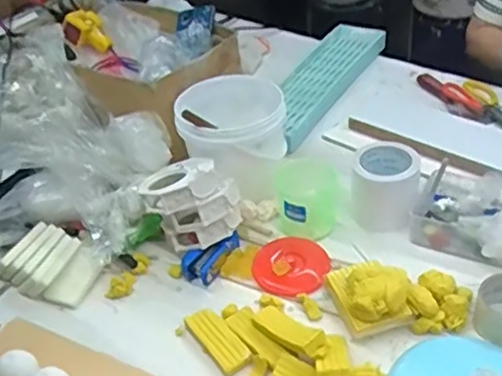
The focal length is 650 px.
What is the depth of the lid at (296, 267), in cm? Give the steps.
Opposite edges: (251, 267), (331, 267)
Physical size: about 12.1 cm
Size in pixels = 331 - 251 = 80 px
Distance from the camera = focal length * physical size / size in pixels = 650 * 12.1 / 80 = 98.3 cm
